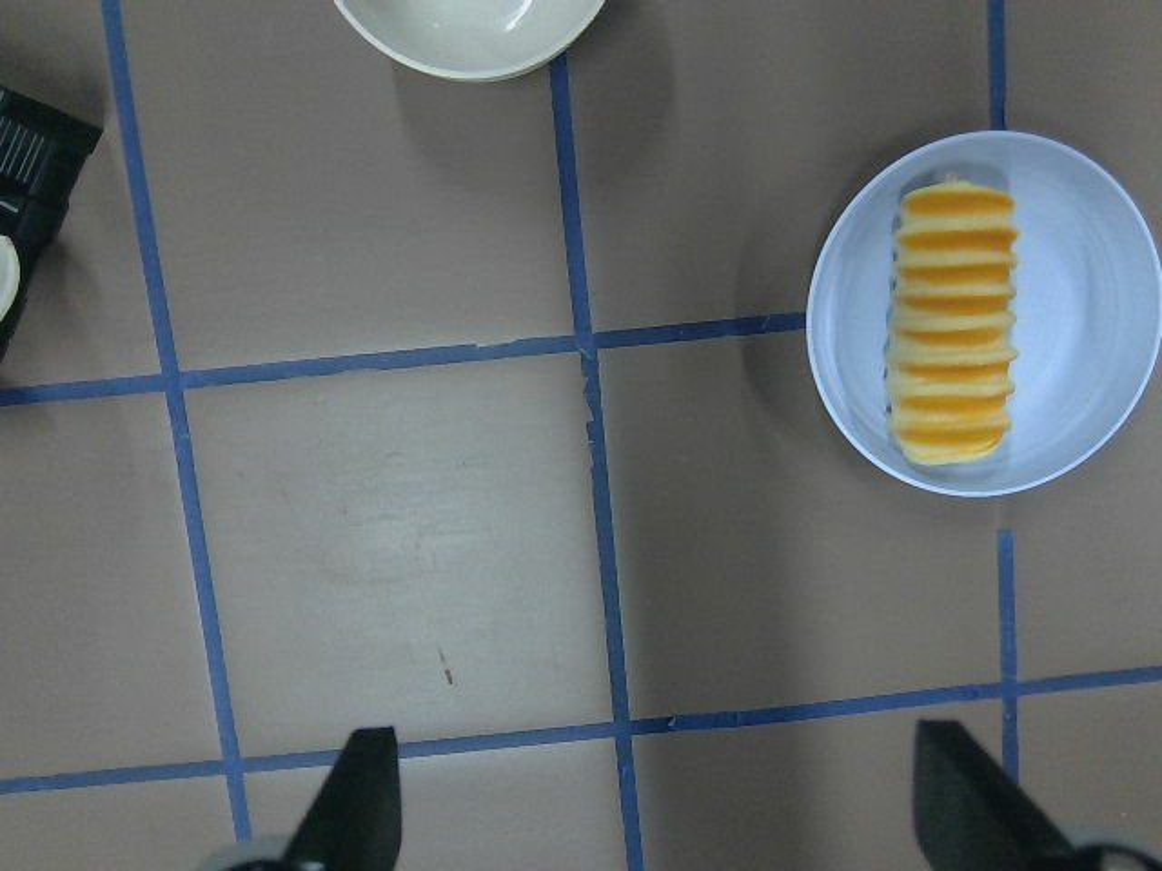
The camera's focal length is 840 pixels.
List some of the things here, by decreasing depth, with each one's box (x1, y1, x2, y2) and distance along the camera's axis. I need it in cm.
- white bowl: [806, 131, 1162, 497]; 48.7 cm
- yellow bread: [886, 180, 1017, 465]; 44.9 cm
- black plastic part: [0, 87, 102, 359]; 44.8 cm
- white bowl: [0, 236, 20, 319]; 43.7 cm

